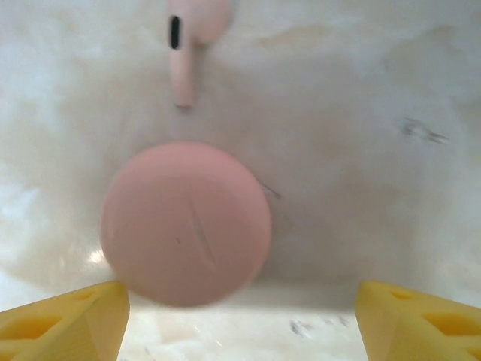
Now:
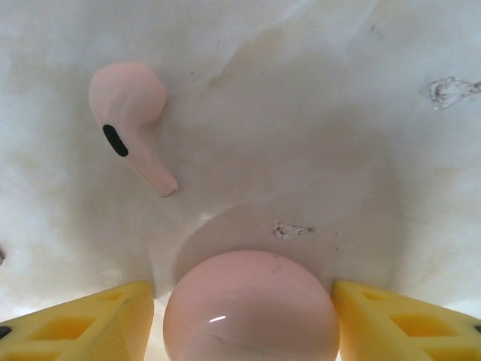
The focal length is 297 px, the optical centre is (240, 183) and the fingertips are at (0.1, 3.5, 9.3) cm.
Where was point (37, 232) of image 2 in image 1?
[37, 89]
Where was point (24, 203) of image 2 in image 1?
[42, 58]
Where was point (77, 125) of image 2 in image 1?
[136, 18]
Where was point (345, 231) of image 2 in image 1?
[303, 207]
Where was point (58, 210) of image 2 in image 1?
[72, 80]
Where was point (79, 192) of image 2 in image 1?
[101, 72]
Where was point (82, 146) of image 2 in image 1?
[129, 36]
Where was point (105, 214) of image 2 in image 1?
[113, 103]
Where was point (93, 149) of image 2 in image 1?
[137, 43]
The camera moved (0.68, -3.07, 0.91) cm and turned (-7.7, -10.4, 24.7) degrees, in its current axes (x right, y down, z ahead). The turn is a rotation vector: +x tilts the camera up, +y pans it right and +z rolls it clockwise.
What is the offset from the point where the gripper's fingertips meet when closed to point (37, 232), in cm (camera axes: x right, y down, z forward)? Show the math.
In image 1: (37, 89)
Lens distortion: small
Corrected for the turn = (37, 89) rotated by (7.7, 10.4, -24.7) degrees = (76, 134)
Parallax in y = 134 - 232 = -98 px
Pixels from centre = 134 - 183 = -49 px
Depth = (focal length · move down - pixels from centre · move ahead) / parallax = (297 · (-3.07) - (-49) · 0.91) / (-98) = (-911.79 - (-44.59)) / (-98) = -867.2 / (-98) = 8.8 cm
Right of the camera = (x - centre x) · depth / focal length = (37 - 240) · 8.8 / 297 = -6.0 cm
Down from the camera = (y - centre y) · depth / focal length = (232 - 183) · 8.8 / 297 = 1.5 cm
Offset = (right, down, depth) - fingertips = (-6.0, 1.5, 8.8) - (0.1, 3.5, 9.3) = (-6.1, -2.0, -0.5) cm
Between the fingers? no
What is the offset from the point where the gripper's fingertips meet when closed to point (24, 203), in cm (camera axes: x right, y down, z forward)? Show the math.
In image 1: (42, 58)
Lens distortion: small
Corrected for the turn = (42, 58) rotated by (7.7, 10.4, -24.7) degrees = (66, 106)
Parallax in y = 106 - 203 = -97 px
Pixels from centre = 106 - 183 = -77 px
Depth = (focal length · move down - pixels from centre · move ahead) / parallax = (297 · (-3.07) - (-77) · 0.91) / (-97) = (-911.79 - (-70.07)) / (-97) = -841.72 / (-97) = 8.7 cm
Right of the camera = (x - centre x) · depth / focal length = (24 - 240) · 8.7 / 297 = -6.3 cm
Down from the camera = (y - centre y) · depth / focal length = (203 - 183) · 8.7 / 297 = 0.6 cm
Offset = (right, down, depth) - fingertips = (-6.3, 0.6, 8.7) - (0.1, 3.5, 9.3) = (-6.4, -2.9, -0.6) cm
Between the fingers? no
